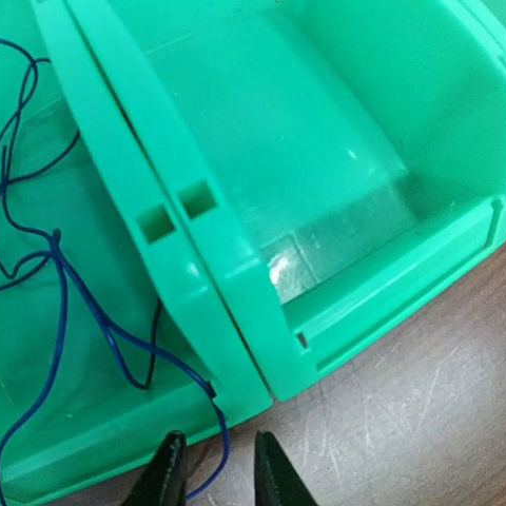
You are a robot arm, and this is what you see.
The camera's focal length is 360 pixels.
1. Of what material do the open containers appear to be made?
Molded plastic
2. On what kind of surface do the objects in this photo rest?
A brown, scratched, wood-look surface
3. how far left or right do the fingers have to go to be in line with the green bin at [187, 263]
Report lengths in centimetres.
About 0.7 centimeters left, I think.
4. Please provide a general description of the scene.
Two green plastic bins stand side by side on a brown surface. The bin on the right appears empty, while a tangled dark blue cord lies in the one on the left and hangs over its edge. The dark tips of a gripper are visible at the bottom of the view, near the cord.
